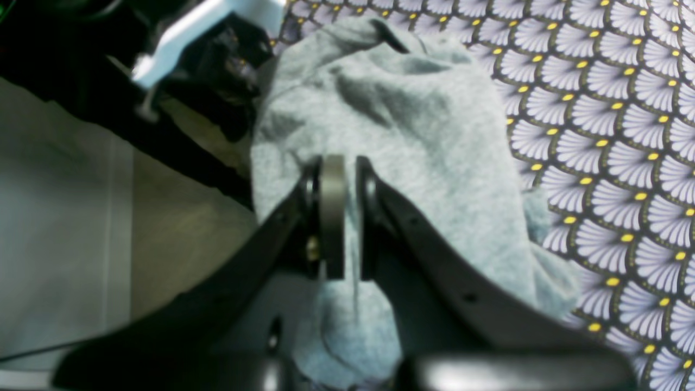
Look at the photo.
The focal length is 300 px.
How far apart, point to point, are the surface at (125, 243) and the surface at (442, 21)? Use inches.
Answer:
58.9 in
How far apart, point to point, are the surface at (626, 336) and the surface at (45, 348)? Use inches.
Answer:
57.0 in
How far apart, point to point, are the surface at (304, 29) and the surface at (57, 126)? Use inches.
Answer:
60.1 in
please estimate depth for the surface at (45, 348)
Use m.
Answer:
0.949 m
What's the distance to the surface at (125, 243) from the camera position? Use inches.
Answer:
50.0 in
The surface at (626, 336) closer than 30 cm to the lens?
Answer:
yes
